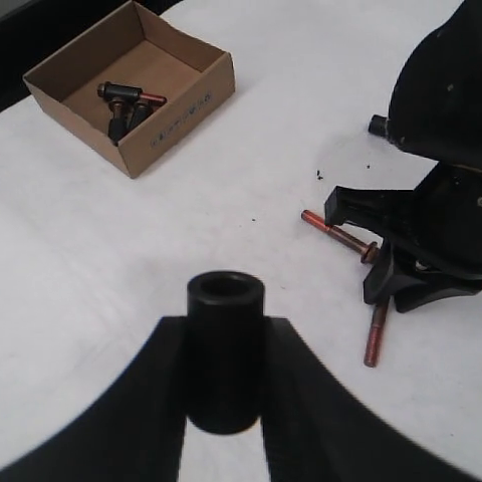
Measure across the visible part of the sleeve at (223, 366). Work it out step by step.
Real size ≈ 3.6 cm
Edge pixels: (223, 271), (223, 434)
Size in the image = 434 - 271 = 163 px
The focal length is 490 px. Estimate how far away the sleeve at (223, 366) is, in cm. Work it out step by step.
Distance from the camera = focal length · real size / size in the image = 490 · 3.6 / 163 = 10.8 cm
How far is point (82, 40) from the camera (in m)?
0.521
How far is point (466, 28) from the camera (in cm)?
19.4
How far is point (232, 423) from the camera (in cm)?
10.9
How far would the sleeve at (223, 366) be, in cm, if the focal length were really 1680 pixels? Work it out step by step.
Distance from the camera = focal length · real size / size in the image = 1680 · 3.6 / 163 = 37.1 cm
